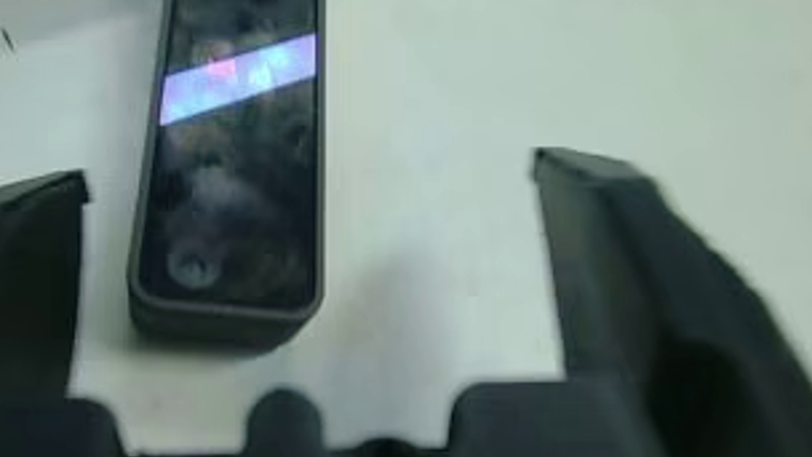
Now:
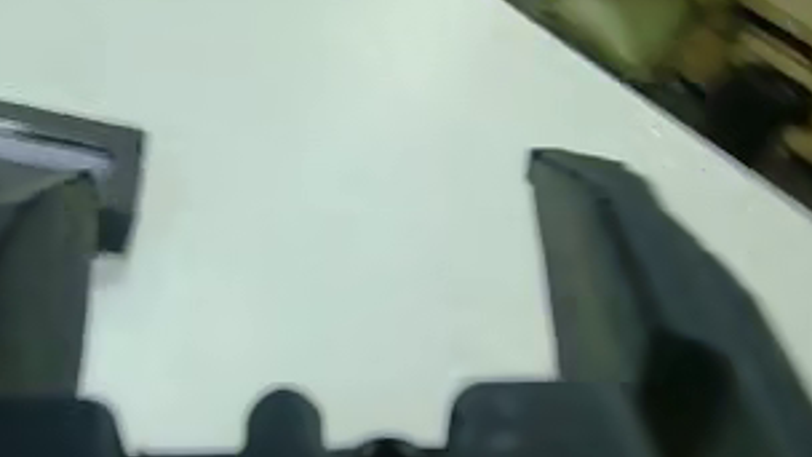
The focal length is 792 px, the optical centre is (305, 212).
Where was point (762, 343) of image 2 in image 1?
on the gripper
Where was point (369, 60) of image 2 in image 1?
out of view
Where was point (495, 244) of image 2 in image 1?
out of view
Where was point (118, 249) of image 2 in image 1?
out of view
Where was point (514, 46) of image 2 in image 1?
out of view
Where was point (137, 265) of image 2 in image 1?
out of view
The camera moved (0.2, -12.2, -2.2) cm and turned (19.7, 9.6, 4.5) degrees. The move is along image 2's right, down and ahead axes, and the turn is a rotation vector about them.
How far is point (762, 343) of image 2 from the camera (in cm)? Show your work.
In image 1: it moves with the camera, so can't triangulate
Depth: about 7.4 cm
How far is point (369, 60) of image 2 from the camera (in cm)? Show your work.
In image 1: out of view, so can't triangulate
Depth: about 49.5 cm
